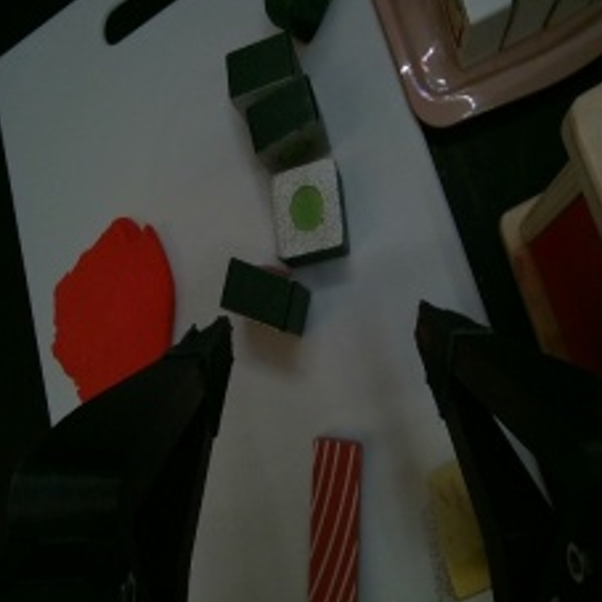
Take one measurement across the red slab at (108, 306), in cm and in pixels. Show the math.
Real size ≈ 8.5 cm
Edge pixels: (54, 341), (168, 269)
Size in the image = √((168 - 54)² + (341 - 269)²) = 135 px
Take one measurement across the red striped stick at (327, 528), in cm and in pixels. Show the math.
Real size ≈ 2.4 cm
Edge pixels: (310, 528), (358, 530)
Size in the image = √((358 - 310)² + (530 - 528)²) = 48 px
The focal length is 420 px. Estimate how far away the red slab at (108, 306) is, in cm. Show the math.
Depth = focal length × real size / size in the image = 420 × 8.5 / 135 = 26.4 cm
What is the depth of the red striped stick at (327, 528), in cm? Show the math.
Depth = focal length × real size / size in the image = 420 × 2.4 / 48 = 21.0 cm
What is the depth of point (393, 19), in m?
0.231
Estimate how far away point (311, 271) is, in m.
0.231
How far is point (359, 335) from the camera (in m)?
0.221
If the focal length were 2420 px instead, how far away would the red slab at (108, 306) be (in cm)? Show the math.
Depth = focal length × real size / size in the image = 2420 × 8.5 / 135 = 152.4 cm
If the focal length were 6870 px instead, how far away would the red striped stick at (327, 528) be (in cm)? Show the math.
Depth = focal length × real size / size in the image = 6870 × 2.4 / 48 = 343.5 cm
